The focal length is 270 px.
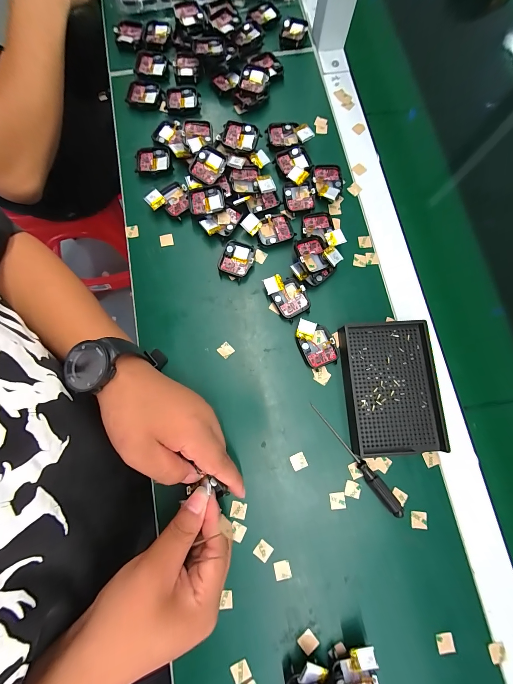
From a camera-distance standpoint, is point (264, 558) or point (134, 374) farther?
point (264, 558)

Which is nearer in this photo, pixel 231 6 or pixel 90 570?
pixel 90 570

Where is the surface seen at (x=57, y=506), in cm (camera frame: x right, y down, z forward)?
(-14.7, 12.2, 19.7)

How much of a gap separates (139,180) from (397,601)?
551 mm

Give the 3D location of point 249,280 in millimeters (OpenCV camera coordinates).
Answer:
(-9, -75, 324)

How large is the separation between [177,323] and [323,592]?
31.2cm

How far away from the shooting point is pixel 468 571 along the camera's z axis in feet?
0.87

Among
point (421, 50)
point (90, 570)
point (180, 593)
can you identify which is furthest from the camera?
point (421, 50)

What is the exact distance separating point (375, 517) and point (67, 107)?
859mm

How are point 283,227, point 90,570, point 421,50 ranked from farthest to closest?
point 421,50
point 283,227
point 90,570

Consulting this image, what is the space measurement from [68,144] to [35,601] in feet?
2.44

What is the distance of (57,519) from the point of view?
0.20 metres

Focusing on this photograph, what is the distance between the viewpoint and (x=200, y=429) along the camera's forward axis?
0.729ft

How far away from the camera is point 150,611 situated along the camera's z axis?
0.600ft

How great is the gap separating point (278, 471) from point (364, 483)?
90 mm

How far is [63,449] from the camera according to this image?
0.21 metres

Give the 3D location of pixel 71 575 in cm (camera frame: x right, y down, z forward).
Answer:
(-14.7, 18.6, 21.3)

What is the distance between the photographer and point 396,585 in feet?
0.86

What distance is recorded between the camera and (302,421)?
291 millimetres

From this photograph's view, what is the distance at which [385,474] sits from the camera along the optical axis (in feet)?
0.92

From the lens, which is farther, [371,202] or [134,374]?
[371,202]

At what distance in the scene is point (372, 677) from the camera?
23.6 cm

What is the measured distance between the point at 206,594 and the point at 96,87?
0.83m
